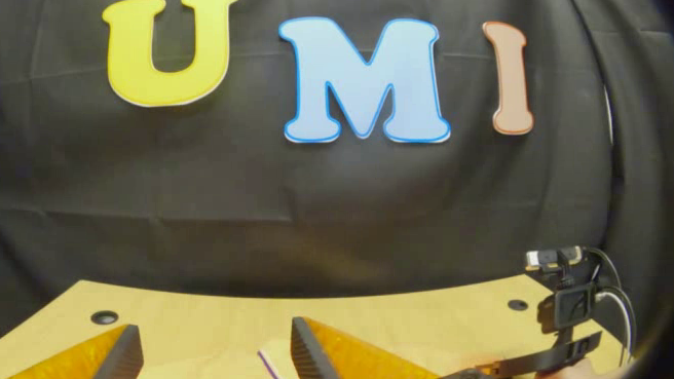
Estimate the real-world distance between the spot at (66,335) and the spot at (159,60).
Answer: Roughly 73.3 cm.
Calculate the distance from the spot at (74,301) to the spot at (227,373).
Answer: Roughly 40.5 cm.
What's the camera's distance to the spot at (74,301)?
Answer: Roughly 50.2 cm.
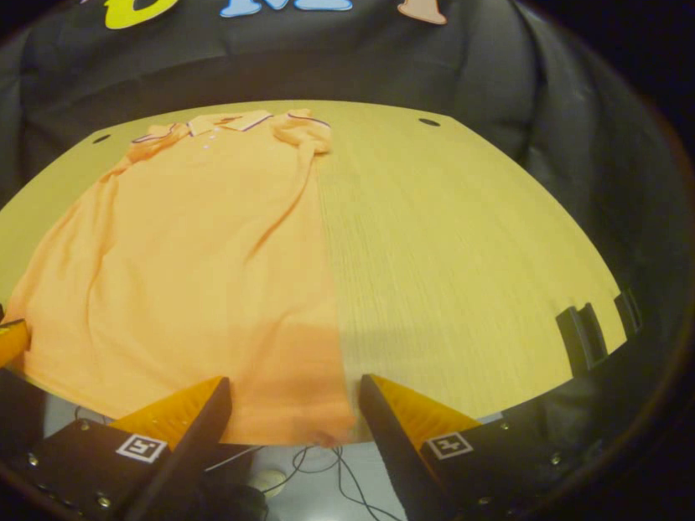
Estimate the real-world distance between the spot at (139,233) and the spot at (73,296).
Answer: Roughly 9.9 cm.
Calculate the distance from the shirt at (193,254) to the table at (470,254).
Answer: Roughly 25.8 cm.
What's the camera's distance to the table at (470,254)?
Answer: Roughly 25.0 cm.
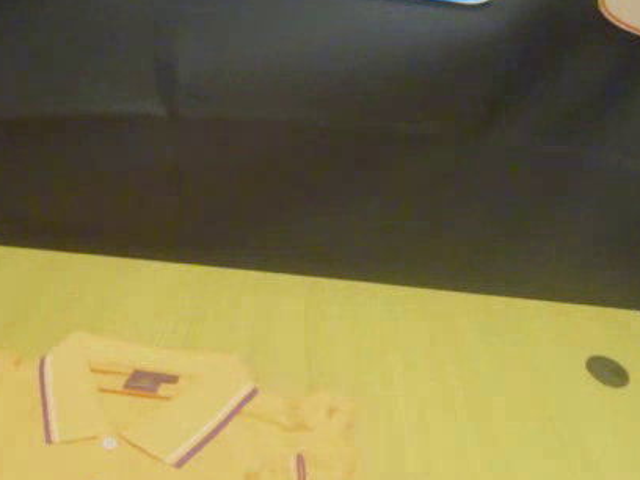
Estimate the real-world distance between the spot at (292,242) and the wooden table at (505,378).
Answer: Roughly 29.1 cm.
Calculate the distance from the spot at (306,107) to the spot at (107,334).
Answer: Roughly 33.0 cm.
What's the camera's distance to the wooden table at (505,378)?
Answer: Roughly 42.8 cm.
